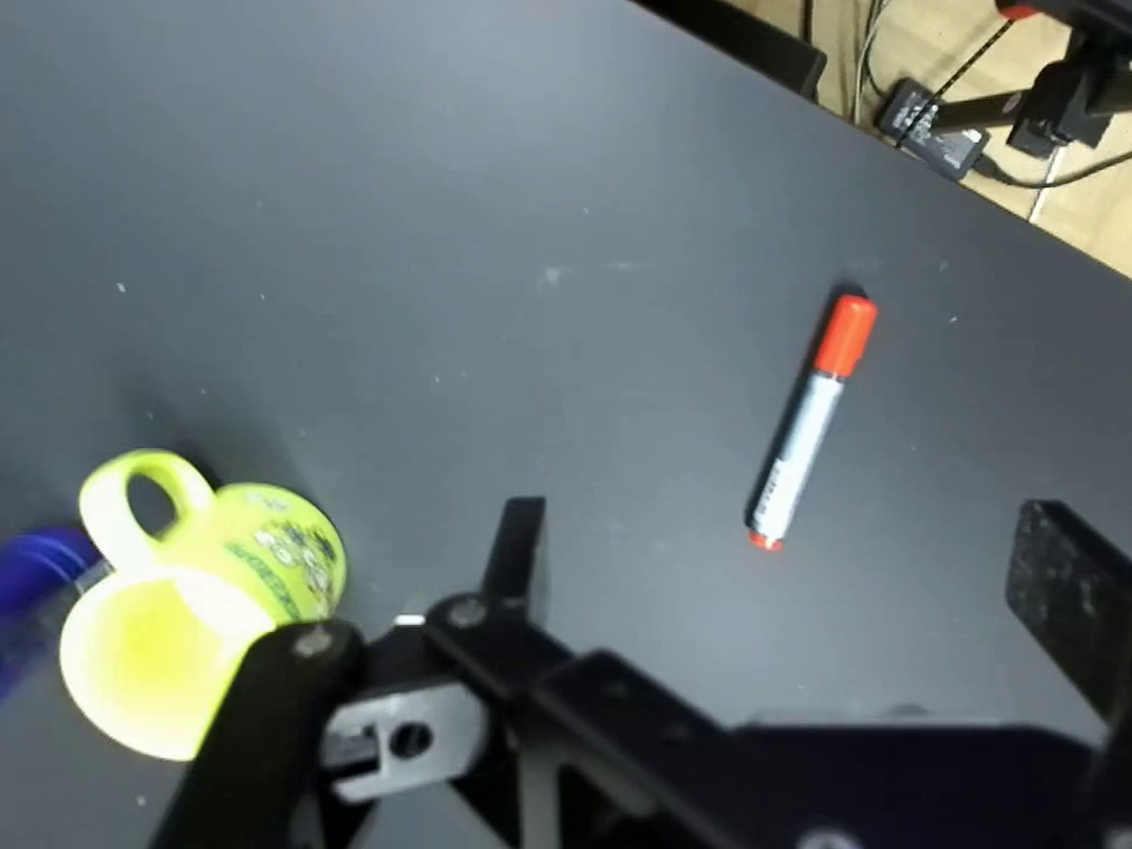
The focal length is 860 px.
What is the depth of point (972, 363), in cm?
42.7
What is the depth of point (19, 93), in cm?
36.3
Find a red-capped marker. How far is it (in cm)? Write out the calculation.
Location: (841, 346)
Endpoints: (760, 546), (861, 297)
Size in the image = sqrt((861 - 760)**2 + (546 - 297)**2) = 269 px
Physical size ~ 13.4 cm
Distance = focal length * physical size / size in the image = 860 * 13.4 / 269 = 42.8 cm
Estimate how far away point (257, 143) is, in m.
0.375
